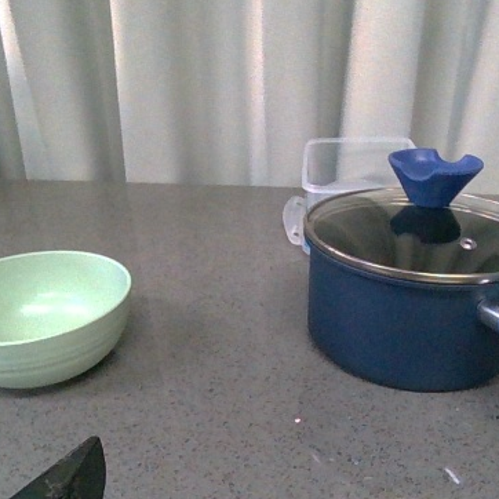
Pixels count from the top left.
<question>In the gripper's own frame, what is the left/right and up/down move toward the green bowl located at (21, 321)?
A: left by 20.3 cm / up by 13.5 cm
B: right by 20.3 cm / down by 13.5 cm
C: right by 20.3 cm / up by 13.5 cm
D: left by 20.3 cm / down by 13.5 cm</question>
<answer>D</answer>
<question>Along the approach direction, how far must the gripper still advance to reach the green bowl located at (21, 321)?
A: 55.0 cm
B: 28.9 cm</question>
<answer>B</answer>
